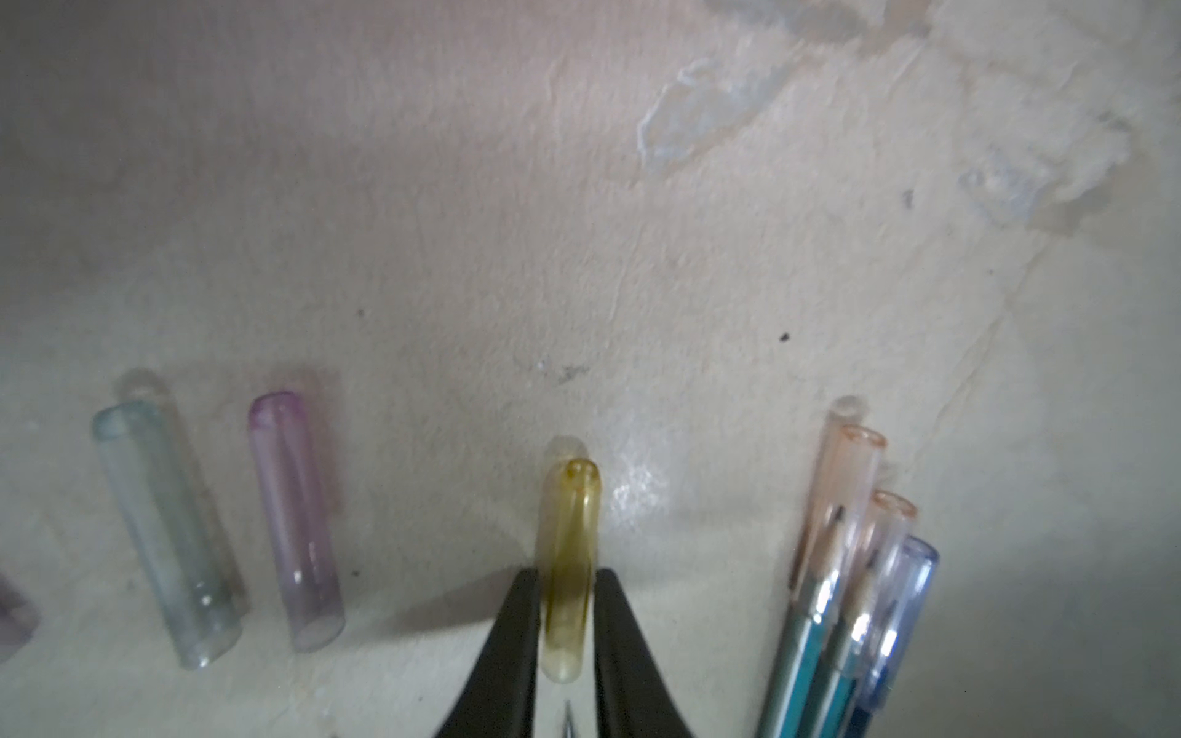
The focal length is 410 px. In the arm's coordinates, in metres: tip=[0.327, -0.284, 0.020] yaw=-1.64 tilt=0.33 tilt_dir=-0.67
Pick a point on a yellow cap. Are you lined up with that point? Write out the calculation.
Yellow cap: pixel (568, 510)
Going straight down, the gripper lands at: (571, 591)
Gap right in the image ≈ -0.001 m
Gap up in the image ≈ 0.021 m
Image right, in the arm's axes = (cos(yaw), sin(yaw)) = (cos(-1.64), sin(-1.64)) = (-0.069, -0.998)
Image up, in the arm's axes = (-sin(yaw), cos(yaw)) = (0.998, -0.069)
Move = gap right × image right + gap up × image up = -0.001 × (-0.069, -0.998) + 0.021 × (0.998, -0.069) = (0.021, 0.000) m
Goal = tip + move = (0.327, -0.284) + (0.021, 0.000) = (0.348, -0.284) m
Distance to move = √(0.021² + 0.000²) = 0.021 m
Lined up (within 0.02 m)? 0.021 ≥ 0.02, so no
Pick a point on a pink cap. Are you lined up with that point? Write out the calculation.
Pink cap: pixel (295, 518)
Going straight down, the gripper lands at: (571, 591)
Gap right in the image ≈ -0.054 m
Gap up in the image ≈ 0.024 m
Image right, in the arm's axes = (cos(yaw), sin(yaw)) = (cos(-1.64), sin(-1.64)) = (-0.069, -0.998)
Image up, in the arm's axes = (-sin(yaw), cos(yaw)) = (0.998, -0.069)
Move = gap right × image right + gap up × image up = -0.054 × (-0.069, -0.998) + 0.024 × (0.998, -0.069) = (0.028, 0.052) m
Goal = tip + move = (0.327, -0.284) + (0.028, 0.052) = (0.355, -0.232) m
Distance to move = √(0.028² + 0.052²) = 0.059 m
Lined up (within 0.02 m)? 0.059 ≥ 0.02, so no
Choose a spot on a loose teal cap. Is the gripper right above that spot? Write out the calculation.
Loose teal cap: pixel (165, 536)
Going straight down, the gripper lands at: (571, 591)
Gap right in the image ≈ -0.079 m
Gap up in the image ≈ 0.022 m
Image right, in the arm's axes = (cos(yaw), sin(yaw)) = (cos(-1.64), sin(-1.64)) = (-0.069, -0.998)
Image up, in the arm's axes = (-sin(yaw), cos(yaw)) = (0.998, -0.069)
Move = gap right × image right + gap up × image up = -0.079 × (-0.069, -0.998) + 0.022 × (0.998, -0.069) = (0.027, 0.077) m
Goal = tip + move = (0.327, -0.284) + (0.027, 0.077) = (0.354, -0.207) m
Distance to move = √(0.027² + 0.077²) = 0.082 m
Lined up (within 0.02 m)? 0.082 ≥ 0.02, so no
